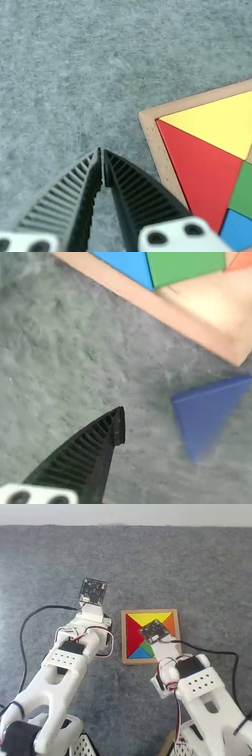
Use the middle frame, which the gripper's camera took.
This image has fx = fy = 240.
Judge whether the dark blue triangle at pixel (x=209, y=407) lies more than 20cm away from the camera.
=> No.
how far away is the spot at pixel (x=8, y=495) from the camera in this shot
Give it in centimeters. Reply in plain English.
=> The depth at the spot at pixel (x=8, y=495) is 7.2cm.
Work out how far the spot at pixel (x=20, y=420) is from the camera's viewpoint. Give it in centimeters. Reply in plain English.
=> The camera is separated from the spot at pixel (x=20, y=420) by 15.8cm.
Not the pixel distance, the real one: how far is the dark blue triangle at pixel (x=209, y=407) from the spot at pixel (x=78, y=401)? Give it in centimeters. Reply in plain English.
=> The 3D distance between the dark blue triangle at pixel (x=209, y=407) and the spot at pixel (x=78, y=401) comes to 8.0cm.
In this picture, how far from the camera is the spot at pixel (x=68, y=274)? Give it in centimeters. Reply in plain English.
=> The photo places the spot at pixel (x=68, y=274) at a depth of 13.0cm.
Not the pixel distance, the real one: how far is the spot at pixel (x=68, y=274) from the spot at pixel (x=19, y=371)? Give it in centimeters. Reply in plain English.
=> As the crow flies, the spot at pixel (x=68, y=274) to the spot at pixel (x=19, y=371) is 6.4cm.
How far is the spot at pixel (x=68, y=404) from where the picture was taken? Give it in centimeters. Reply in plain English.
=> From the lens, the spot at pixel (x=68, y=404) is about 15.3cm away.
